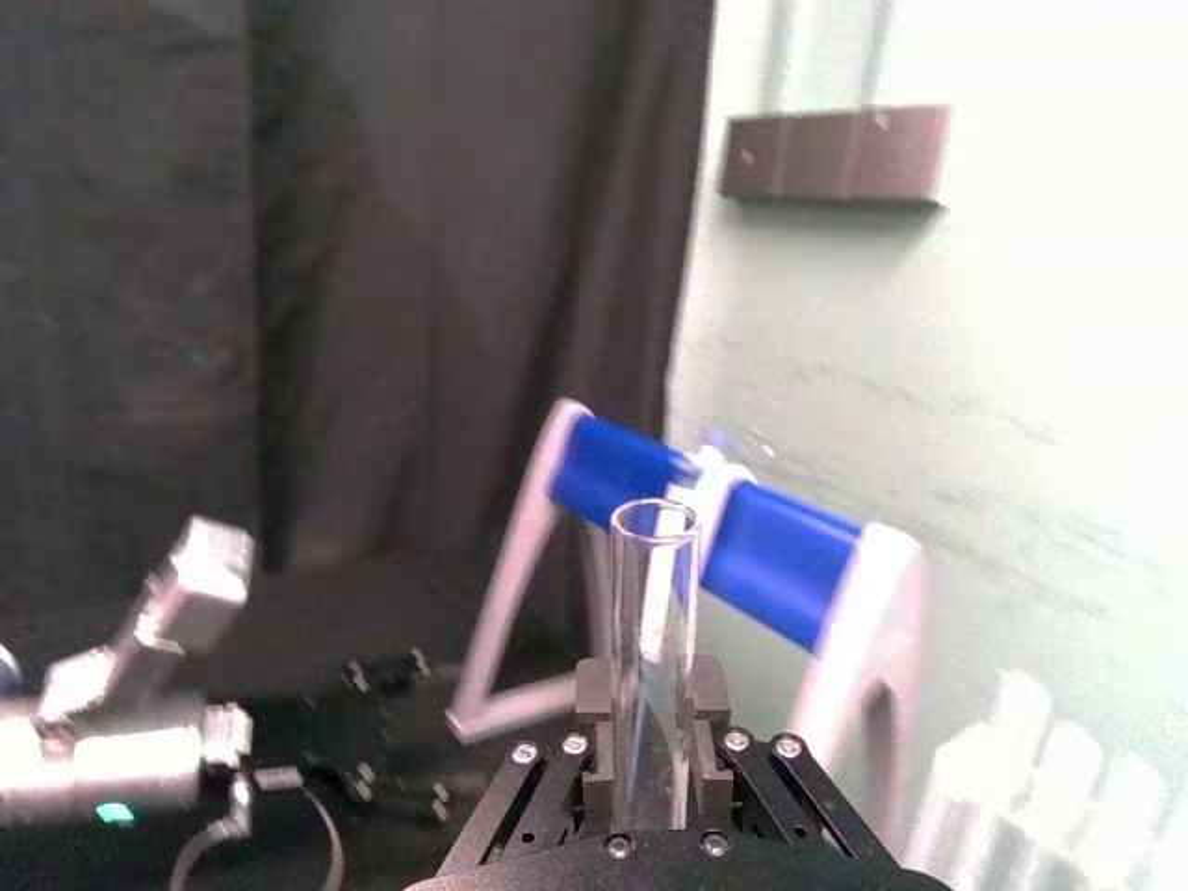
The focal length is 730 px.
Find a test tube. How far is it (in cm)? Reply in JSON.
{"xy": [658, 659], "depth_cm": 13.3}
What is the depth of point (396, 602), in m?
0.782
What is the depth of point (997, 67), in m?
0.645
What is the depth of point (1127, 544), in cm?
61.5
